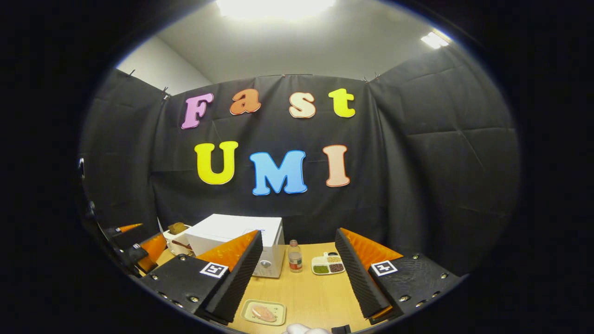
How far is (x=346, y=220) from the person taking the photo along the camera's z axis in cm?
91.6

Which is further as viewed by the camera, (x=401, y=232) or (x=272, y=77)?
(x=272, y=77)

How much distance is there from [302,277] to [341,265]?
0.19m

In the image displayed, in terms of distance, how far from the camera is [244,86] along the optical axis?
909mm

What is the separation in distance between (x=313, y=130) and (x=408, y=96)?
67.7cm

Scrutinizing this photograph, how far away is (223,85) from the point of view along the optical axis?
0.89m

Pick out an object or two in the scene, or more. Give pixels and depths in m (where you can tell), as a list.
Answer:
- small bottle (293,256): 0.524 m
- wooden table (306,297)
- white microwave oven (232,232): 0.531 m

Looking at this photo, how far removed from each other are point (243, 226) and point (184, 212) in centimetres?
64.5

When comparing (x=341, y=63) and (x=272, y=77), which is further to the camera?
(x=341, y=63)

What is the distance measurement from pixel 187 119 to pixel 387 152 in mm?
1447

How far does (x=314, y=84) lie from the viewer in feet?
3.16

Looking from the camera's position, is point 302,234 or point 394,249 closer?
point 394,249

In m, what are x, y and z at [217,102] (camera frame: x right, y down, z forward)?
(-0.599, -0.576, 0.883)

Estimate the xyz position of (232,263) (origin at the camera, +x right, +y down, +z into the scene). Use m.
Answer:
(-0.047, 0.076, 0.079)

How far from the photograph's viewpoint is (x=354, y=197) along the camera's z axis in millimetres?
931

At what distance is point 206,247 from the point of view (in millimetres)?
455

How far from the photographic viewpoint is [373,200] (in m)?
0.92

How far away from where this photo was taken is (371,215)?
0.91 metres
